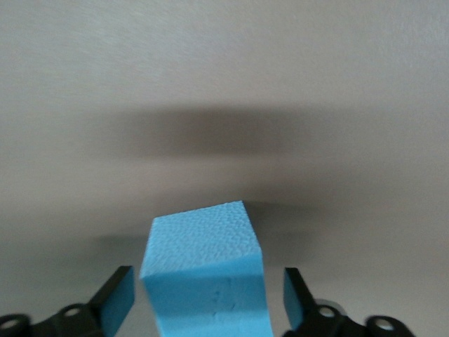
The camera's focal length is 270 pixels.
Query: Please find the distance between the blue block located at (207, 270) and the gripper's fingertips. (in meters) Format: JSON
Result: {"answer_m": 0.041}
